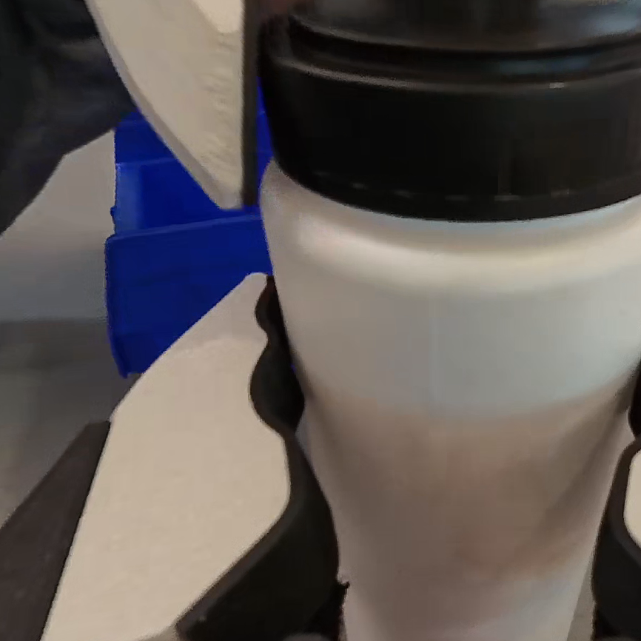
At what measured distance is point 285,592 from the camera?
0.072 metres

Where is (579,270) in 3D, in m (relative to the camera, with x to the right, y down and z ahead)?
(0.034, -0.006, 0.073)

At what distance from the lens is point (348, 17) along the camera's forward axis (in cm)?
7.7

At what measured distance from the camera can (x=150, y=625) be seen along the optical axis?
6.7 centimetres

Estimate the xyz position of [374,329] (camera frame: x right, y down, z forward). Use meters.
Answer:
(0.009, 0.001, 0.085)

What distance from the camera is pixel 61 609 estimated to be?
0.071 meters

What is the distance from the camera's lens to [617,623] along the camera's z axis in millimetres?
66

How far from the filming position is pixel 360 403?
96mm

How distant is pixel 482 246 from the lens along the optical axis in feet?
0.240

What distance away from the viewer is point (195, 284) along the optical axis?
0.283 m

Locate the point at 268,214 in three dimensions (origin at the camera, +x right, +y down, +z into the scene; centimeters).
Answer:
(-0.6, -1.6, 9.4)

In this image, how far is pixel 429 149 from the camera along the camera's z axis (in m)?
0.069
